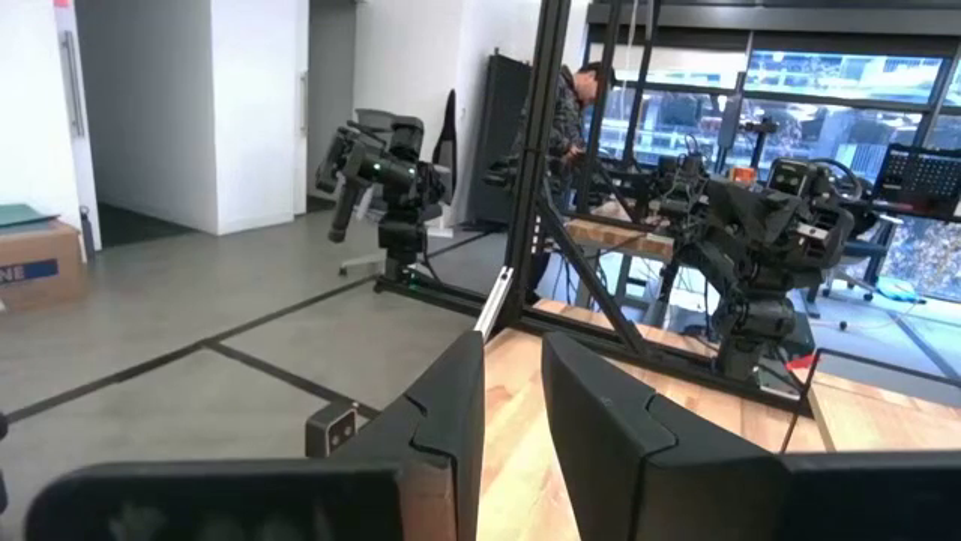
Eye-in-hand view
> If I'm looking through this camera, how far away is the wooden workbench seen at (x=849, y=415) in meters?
0.398m
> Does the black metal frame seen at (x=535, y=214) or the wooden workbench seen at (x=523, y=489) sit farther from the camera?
the black metal frame
